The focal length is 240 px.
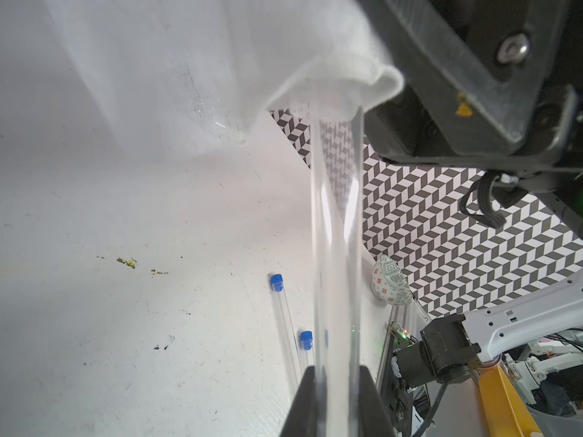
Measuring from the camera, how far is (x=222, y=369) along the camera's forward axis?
24.0 cm

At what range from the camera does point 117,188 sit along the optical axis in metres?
0.28

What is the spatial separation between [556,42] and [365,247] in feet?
2.20

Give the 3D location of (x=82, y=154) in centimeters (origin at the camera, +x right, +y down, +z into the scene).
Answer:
(-20.4, -5.8, 27.6)

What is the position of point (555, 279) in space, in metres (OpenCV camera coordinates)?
(0.617, 0.133, 0.489)

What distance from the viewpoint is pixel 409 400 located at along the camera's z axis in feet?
1.23

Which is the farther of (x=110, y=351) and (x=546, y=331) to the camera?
(x=546, y=331)

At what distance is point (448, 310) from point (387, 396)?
38.7 centimetres

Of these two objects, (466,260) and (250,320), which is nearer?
(250,320)

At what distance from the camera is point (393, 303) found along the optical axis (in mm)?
493

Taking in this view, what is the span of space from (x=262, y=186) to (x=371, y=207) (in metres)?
0.35

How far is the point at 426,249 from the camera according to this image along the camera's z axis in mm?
621

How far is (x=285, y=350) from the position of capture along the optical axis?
0.30 metres

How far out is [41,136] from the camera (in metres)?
0.26

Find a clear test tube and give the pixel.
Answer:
[335, 245]

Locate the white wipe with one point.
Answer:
(295, 56)

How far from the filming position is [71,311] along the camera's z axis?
0.655 ft

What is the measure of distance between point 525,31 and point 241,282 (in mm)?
306

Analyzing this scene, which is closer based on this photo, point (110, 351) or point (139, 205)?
point (110, 351)
